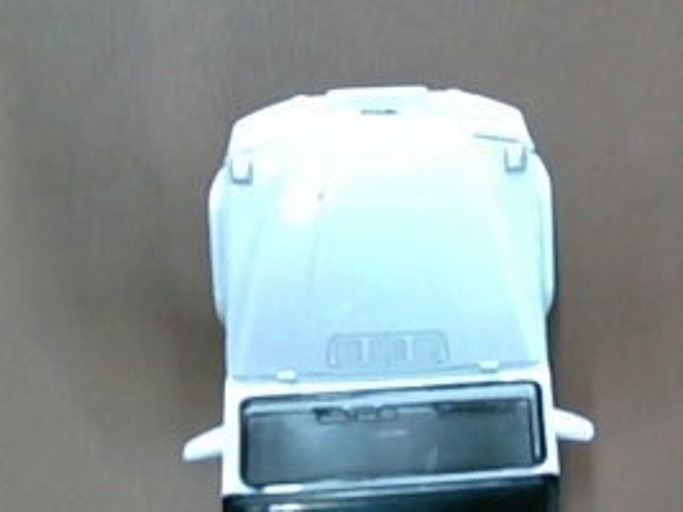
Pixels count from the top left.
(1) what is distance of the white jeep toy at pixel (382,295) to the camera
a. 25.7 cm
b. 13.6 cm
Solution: b.
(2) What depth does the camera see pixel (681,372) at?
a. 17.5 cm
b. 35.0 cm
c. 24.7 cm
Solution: a.
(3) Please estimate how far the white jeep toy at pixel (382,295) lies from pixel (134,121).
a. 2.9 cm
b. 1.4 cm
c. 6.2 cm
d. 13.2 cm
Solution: c.
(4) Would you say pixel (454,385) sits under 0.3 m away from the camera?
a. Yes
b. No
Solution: a.
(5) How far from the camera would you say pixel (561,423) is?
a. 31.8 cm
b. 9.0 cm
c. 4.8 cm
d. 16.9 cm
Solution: d.
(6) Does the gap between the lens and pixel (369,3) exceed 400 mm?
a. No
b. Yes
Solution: a.
